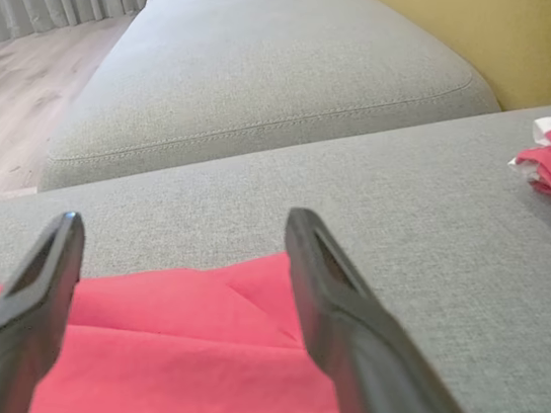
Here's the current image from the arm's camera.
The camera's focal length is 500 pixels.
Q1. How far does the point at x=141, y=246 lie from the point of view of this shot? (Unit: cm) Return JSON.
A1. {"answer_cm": 30.0}

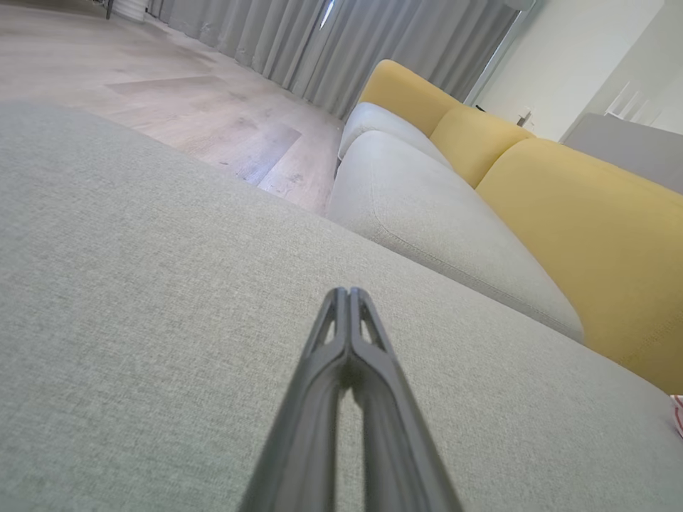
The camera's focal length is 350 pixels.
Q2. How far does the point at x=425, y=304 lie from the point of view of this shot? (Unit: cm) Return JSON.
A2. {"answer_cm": 34.0}

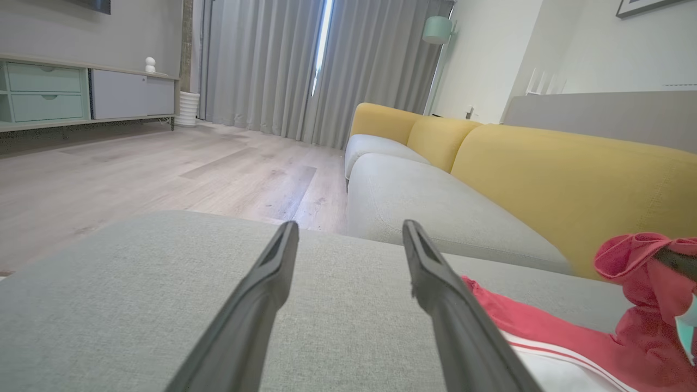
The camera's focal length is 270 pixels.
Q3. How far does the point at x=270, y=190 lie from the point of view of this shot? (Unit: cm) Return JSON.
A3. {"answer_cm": 164.6}

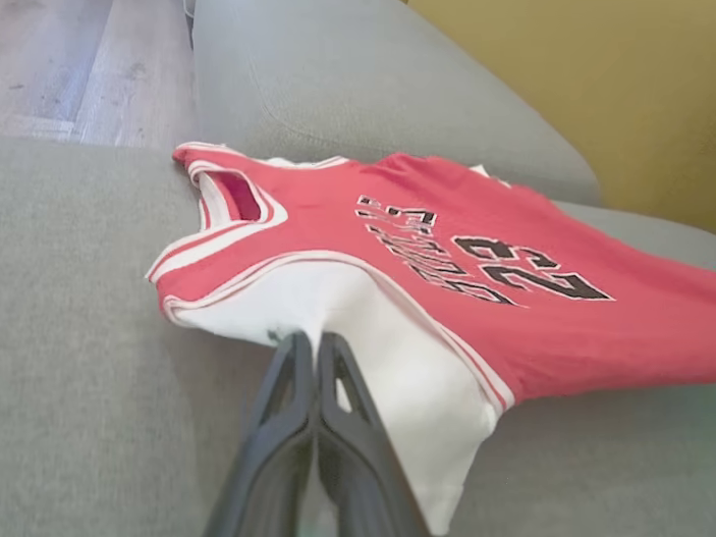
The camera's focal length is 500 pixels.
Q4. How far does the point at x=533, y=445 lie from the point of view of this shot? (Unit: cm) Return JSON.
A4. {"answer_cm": 26.1}

